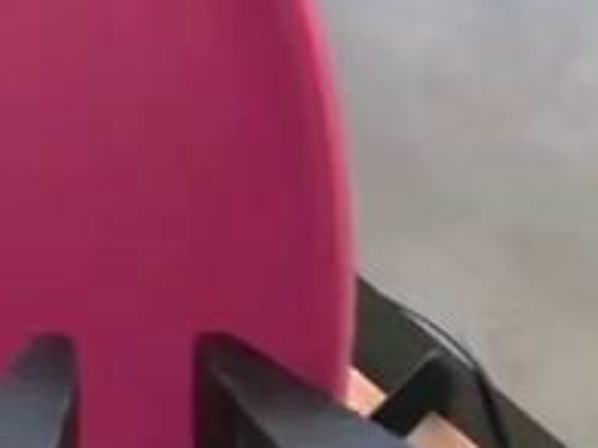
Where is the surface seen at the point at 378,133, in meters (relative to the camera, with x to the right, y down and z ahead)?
(0.114, -0.145, 1.650)

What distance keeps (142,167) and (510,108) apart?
62.94 inches

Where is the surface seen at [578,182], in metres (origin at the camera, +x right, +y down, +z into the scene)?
(0.399, -0.064, 1.628)

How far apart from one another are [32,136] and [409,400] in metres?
0.186

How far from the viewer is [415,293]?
4.957 feet

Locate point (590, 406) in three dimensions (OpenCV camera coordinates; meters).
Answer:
(0.368, 0.240, 1.445)

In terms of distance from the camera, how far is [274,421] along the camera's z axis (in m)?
0.085

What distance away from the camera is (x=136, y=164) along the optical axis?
0.458ft

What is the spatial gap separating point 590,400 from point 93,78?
1.390m

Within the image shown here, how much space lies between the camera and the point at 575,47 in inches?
69.30

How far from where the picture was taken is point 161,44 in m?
0.135

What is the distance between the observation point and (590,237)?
157.9 cm

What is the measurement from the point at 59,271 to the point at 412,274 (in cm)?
138.9

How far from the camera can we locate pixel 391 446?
3.14 inches

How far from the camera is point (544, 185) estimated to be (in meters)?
1.620

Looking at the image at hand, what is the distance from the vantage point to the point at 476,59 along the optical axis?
173.9 cm

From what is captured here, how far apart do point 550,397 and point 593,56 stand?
0.605m
